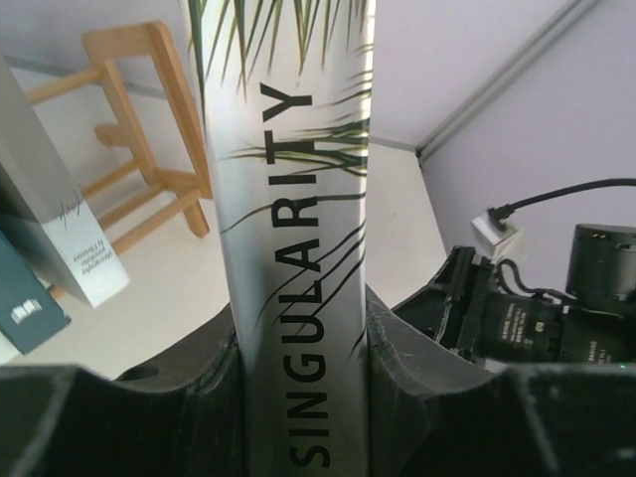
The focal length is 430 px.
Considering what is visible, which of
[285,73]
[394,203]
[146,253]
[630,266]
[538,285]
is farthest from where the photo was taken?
[394,203]

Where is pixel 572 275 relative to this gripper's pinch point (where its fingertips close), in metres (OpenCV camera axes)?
(0.185, 0.008, 0.155)

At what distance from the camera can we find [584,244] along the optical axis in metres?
0.296

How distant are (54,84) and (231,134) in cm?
49.7

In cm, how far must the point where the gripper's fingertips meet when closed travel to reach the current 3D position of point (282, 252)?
6.4

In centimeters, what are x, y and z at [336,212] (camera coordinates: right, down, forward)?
(0.4, -0.5, 8.5)

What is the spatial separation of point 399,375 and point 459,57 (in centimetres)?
80.5

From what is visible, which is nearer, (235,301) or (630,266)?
(235,301)

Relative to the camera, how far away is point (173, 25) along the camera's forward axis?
60.6cm

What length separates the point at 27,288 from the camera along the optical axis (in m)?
0.317

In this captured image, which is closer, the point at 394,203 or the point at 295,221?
the point at 295,221

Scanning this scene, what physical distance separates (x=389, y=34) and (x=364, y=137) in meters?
0.690

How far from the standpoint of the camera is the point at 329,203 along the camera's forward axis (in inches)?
3.31

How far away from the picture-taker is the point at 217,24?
7.4cm

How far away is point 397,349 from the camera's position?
0.087 metres

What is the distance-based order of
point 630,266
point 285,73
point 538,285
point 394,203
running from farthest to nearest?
point 394,203
point 538,285
point 630,266
point 285,73

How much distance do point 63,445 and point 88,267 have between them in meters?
0.360

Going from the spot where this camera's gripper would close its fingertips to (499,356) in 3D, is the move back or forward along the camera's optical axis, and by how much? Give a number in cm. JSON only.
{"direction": "forward", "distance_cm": 18.1}

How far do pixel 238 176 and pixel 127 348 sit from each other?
19.06 inches

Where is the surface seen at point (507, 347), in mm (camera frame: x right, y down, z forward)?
(144, 83, 325)

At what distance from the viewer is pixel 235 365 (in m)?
0.087

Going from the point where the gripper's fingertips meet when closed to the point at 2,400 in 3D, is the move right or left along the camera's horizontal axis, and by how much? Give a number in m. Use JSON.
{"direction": "left", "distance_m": 0.021}

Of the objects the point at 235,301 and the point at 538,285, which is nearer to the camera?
the point at 235,301

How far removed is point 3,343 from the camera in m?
0.316

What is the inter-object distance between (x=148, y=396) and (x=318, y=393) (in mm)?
60

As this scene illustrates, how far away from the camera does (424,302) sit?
1.178ft

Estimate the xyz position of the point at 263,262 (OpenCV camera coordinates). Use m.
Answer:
(-0.011, 0.005, 0.088)
